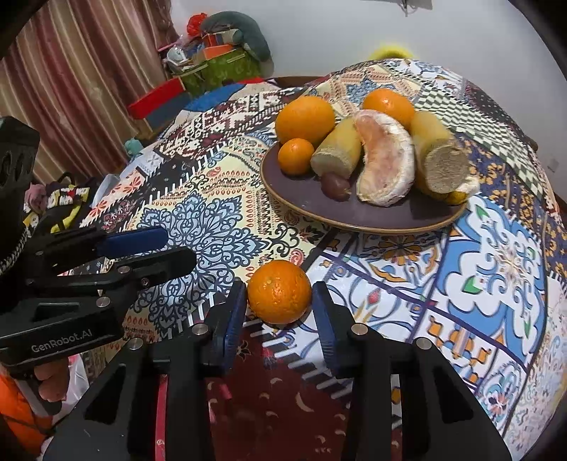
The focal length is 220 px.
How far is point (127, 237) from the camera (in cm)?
13.2
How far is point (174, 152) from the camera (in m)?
0.32
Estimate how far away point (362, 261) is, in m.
0.14
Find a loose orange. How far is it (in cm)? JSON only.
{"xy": [278, 291], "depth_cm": 10.9}
